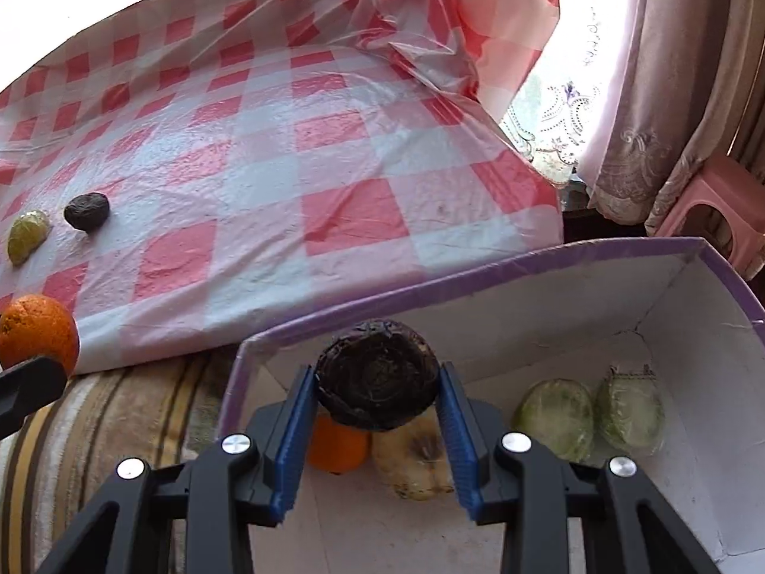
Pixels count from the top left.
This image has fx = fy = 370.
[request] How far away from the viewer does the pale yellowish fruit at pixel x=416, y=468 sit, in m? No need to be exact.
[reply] 0.19 m.
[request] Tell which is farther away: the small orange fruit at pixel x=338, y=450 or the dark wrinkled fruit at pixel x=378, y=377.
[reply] The small orange fruit.
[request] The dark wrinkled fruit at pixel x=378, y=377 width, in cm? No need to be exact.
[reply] 4 cm.
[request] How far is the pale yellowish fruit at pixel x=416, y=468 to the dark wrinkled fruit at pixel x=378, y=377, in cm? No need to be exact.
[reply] 12 cm.
